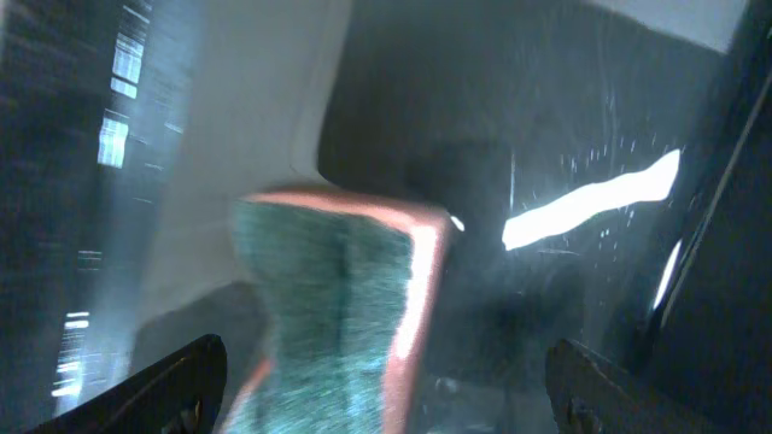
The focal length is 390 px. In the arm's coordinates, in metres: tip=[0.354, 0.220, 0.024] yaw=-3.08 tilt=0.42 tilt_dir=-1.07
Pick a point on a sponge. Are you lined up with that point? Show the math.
Sponge: pixel (339, 300)
Spot straight below the gripper: (384, 355)
Error right in the image: about -0.011 m
Error up in the image: about 0.013 m
Image right, in the arm's axes = (cos(yaw), sin(yaw)) = (cos(-3.08), sin(-3.08)) = (-0.998, -0.062)
Image up, in the arm's axes = (-sin(yaw), cos(yaw)) = (0.062, -0.998)
Move = error right * image right + error up * image up = -0.011 * (-0.998, -0.062) + 0.013 * (0.062, -0.998) = (0.012, -0.012) m
Goal = tip + move = (0.354, 0.220) + (0.012, -0.012) = (0.366, 0.208) m
Length of the move = sqrt(0.012^2 + (-0.012)^2) = 0.017 m
Lined up (within 0.02 m)? 0.017 < 0.02, so yes
